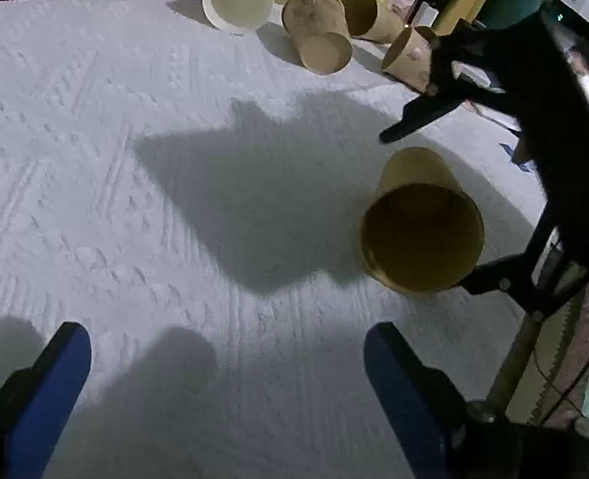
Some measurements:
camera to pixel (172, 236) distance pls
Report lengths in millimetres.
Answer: ~193 millimetres
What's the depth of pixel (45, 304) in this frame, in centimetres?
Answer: ~14.1 centimetres
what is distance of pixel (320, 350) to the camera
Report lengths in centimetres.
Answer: ~19.1 centimetres
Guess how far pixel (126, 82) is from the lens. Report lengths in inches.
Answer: ~10.2 inches
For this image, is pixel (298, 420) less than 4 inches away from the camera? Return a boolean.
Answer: false
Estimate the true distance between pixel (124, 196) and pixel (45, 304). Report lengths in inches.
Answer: ~2.9 inches
